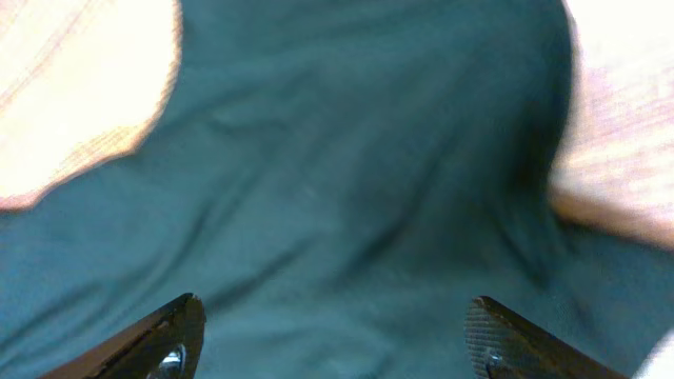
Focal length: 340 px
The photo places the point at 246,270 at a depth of 10 inches.
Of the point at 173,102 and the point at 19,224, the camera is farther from the point at 19,224.
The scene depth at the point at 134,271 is 12 inches.
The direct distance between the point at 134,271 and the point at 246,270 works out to 5 inches.
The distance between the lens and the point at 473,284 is 8 inches.
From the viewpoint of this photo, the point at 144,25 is 9 inches away.
